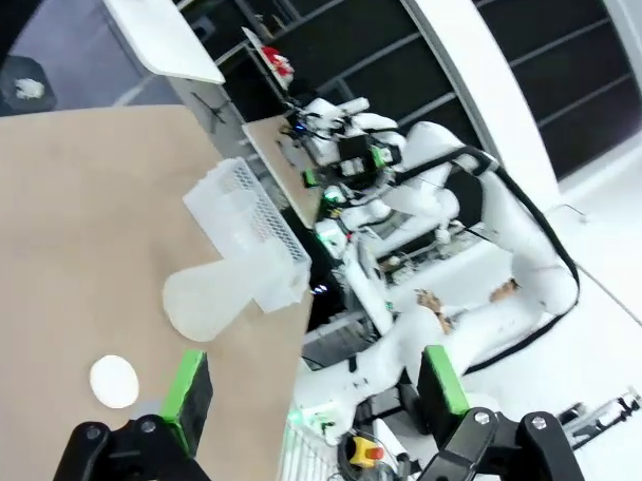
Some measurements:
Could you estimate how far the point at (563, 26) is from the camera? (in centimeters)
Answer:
365.7 centimeters.
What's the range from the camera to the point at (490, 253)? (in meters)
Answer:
4.395 meters.
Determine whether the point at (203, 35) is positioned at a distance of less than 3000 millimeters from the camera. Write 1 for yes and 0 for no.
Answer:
0
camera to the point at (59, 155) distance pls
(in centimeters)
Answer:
39.5 centimeters.
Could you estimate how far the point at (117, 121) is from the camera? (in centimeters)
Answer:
55.5 centimeters.
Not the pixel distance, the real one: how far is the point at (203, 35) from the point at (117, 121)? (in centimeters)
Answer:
439.9 centimeters.
